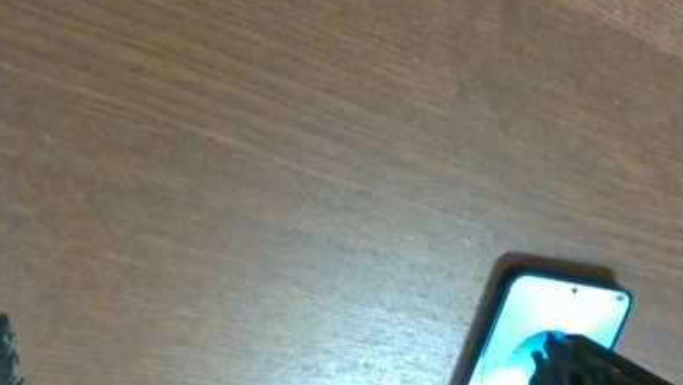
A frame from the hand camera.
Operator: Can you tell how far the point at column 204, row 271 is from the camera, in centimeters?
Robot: about 24.3 cm
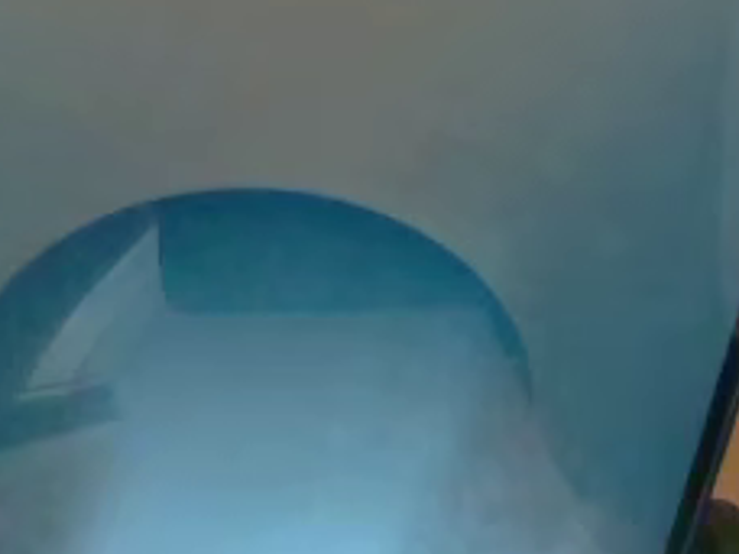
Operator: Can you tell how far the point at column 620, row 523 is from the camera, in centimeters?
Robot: about 9.1 cm
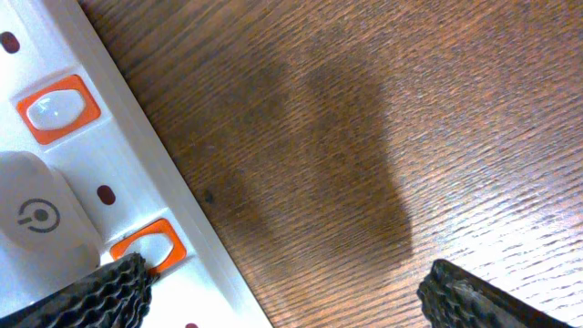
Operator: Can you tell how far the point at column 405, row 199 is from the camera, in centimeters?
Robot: about 10.3 cm
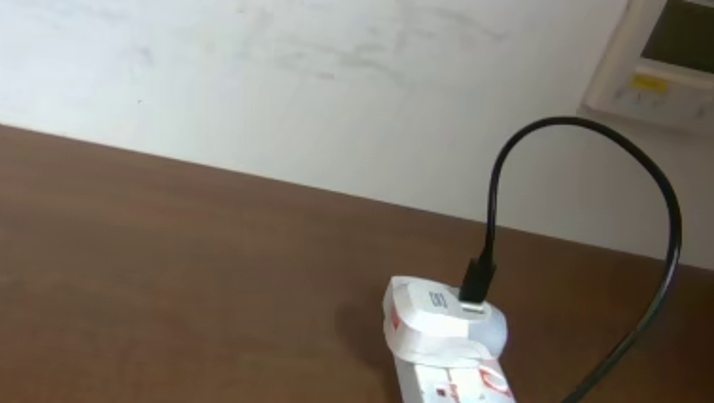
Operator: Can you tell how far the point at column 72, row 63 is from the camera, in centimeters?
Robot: about 55.5 cm
